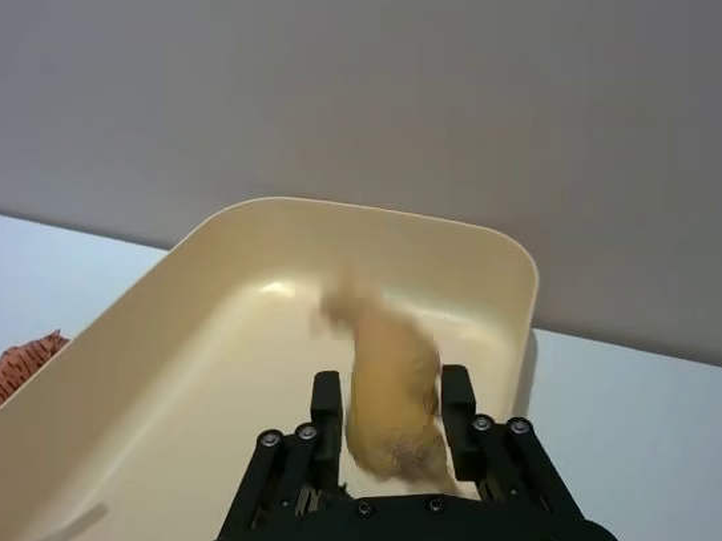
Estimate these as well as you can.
The point at (697,493) vs the point at (642,391): is the first one nearer the camera?
1: No
2: Yes
2: Yes
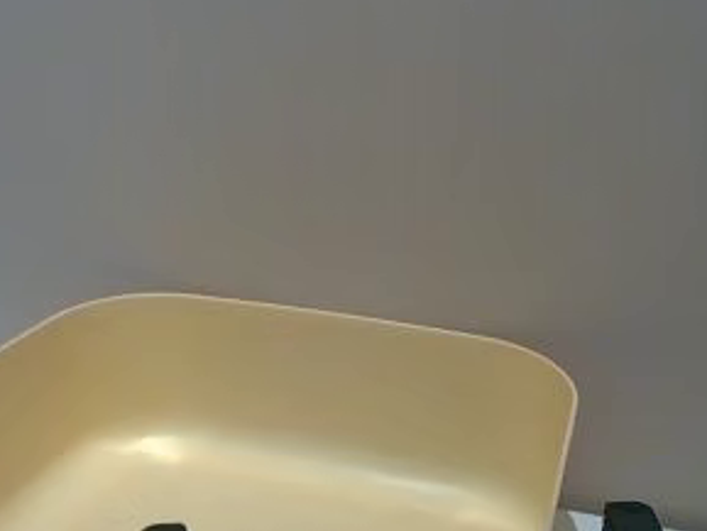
The point at (541,507) vs the point at (6,155): is the first one nearer the camera?
1: No
2: Yes
2: Yes
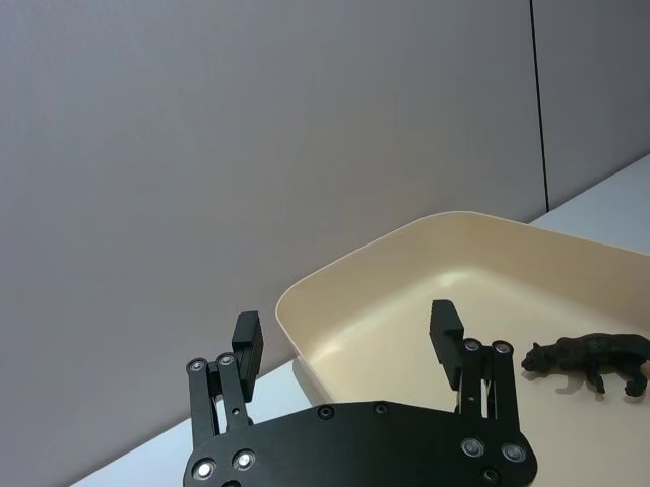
The point at (567,430) vs the point at (300,212): is the first one nearer the camera?
1: Yes
2: No
1: Yes
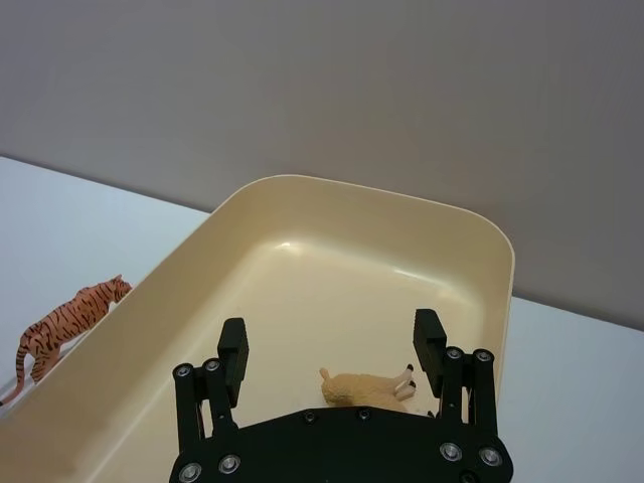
The point at (433,82) vs the point at (289,161): is the first one nearer the camera?
1: No
2: Yes
2: Yes
